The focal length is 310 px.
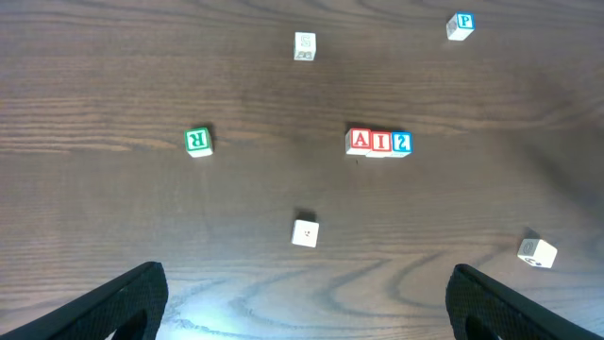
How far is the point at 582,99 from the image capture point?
0.532 metres

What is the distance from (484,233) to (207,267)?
40.4cm

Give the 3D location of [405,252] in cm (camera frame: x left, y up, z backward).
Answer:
(-14.4, -11.8, -43.8)

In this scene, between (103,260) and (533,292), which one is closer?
(103,260)

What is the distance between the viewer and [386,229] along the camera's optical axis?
1.449 feet

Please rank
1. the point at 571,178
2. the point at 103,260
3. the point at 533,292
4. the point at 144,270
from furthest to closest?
the point at 571,178
the point at 533,292
the point at 103,260
the point at 144,270

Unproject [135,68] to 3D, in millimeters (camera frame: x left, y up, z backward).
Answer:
(247, 149, -444)

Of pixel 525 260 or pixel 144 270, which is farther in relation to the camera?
pixel 525 260

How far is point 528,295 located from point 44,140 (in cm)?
71.7

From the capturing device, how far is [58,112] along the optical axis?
16.48 inches

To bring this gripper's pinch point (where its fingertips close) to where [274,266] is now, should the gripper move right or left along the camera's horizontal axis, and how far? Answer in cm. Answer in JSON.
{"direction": "left", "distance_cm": 4.0}

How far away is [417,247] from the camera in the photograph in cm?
44.1

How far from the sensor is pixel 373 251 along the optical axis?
432 mm

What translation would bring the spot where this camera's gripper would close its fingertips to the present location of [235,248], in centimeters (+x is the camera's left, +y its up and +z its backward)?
(9.1, -7.2, -31.6)

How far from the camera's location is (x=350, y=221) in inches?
17.22

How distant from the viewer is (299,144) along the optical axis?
1.480 ft

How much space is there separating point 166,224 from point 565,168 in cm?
62.5

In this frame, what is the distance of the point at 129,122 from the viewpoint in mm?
428

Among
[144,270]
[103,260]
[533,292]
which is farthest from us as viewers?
[533,292]

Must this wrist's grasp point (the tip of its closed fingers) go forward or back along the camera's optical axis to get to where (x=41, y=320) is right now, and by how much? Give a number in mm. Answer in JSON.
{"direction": "back", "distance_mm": 36}

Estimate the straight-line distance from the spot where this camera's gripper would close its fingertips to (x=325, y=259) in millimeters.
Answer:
340

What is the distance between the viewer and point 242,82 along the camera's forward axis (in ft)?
1.510

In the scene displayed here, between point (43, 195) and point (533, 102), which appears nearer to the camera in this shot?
point (43, 195)

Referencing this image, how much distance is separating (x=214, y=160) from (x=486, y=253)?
0.421 m

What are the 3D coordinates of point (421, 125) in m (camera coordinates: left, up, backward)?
(-0.184, 0.071, -0.482)

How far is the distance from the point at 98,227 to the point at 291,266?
10.10 inches

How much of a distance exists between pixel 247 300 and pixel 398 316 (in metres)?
0.207
